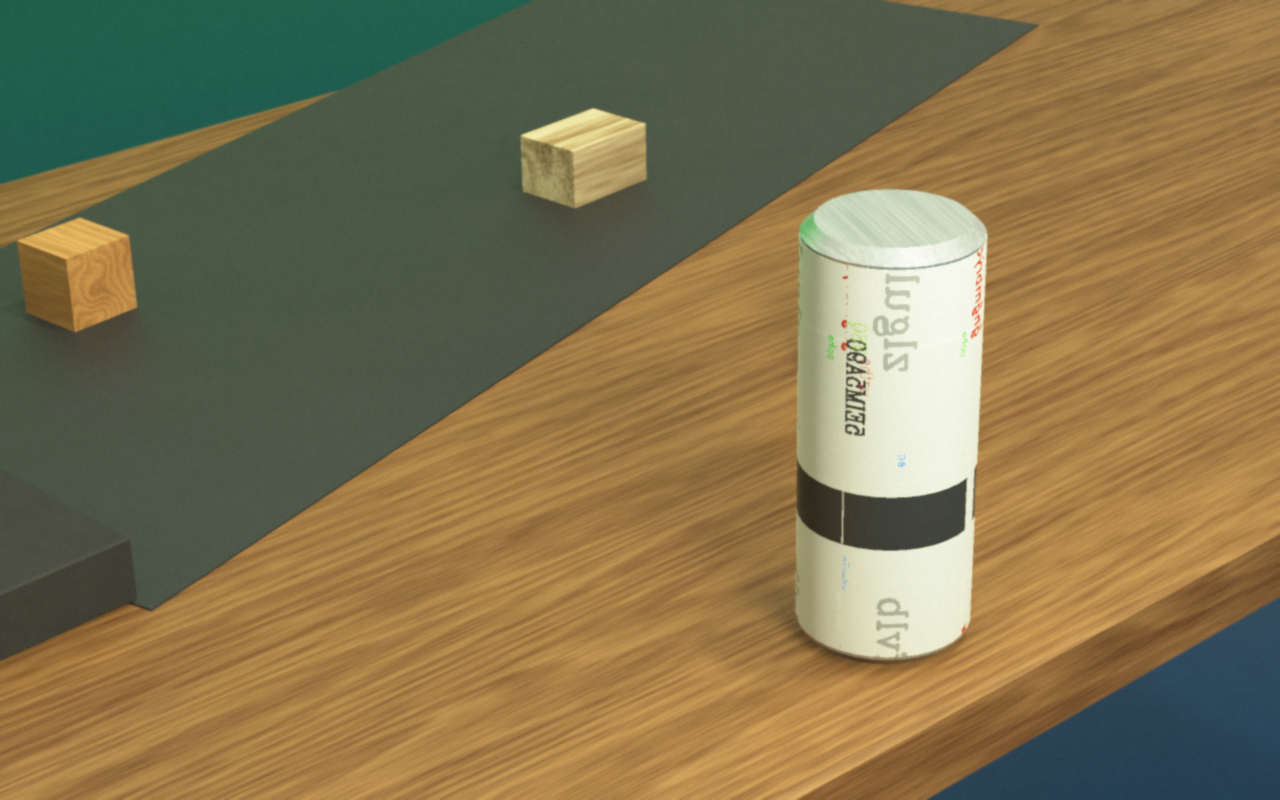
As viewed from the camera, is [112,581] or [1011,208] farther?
[1011,208]

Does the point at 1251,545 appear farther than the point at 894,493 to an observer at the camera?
Yes

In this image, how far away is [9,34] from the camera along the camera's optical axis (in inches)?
160.87

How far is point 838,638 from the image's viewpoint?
0.752 m

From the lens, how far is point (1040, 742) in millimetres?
2188

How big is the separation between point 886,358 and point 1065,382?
23.8 cm

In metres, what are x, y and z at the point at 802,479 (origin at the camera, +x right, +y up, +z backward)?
(0.048, -0.023, -0.744)

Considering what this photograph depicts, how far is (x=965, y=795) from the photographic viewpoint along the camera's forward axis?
2118mm

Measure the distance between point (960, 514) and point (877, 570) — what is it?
0.029 meters

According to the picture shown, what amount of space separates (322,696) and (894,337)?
19.9cm

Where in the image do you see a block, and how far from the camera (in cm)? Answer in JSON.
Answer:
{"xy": [583, 157], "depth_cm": 108.8}

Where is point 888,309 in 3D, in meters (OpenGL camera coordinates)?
(0.069, 0.025, -0.700)

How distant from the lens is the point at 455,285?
101.9cm

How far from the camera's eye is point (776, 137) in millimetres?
1169

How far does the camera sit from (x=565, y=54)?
128.6 cm

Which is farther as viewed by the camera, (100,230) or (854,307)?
(100,230)

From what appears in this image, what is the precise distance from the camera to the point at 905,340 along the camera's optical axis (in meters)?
0.704

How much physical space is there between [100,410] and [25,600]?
0.167 metres
